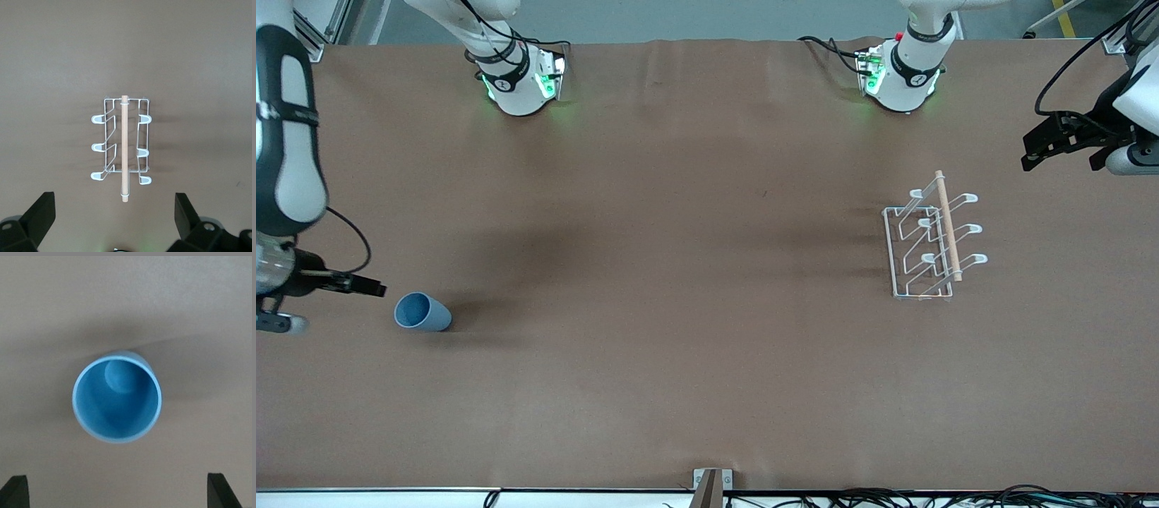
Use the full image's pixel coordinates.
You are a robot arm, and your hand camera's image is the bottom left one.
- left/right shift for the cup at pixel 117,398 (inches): left by 0.5
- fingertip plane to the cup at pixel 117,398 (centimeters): 19.8
